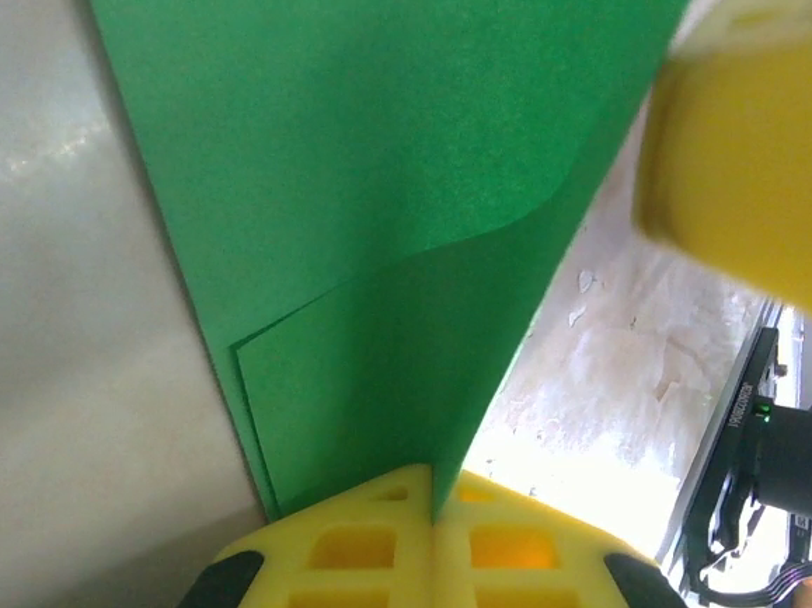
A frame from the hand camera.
**Question:** How far off is the green sheet at x=379, y=135 from whoever took this picture?
[1] 4 cm
[2] 8 cm
[3] 2 cm
[4] 1 cm
**Answer:** 2

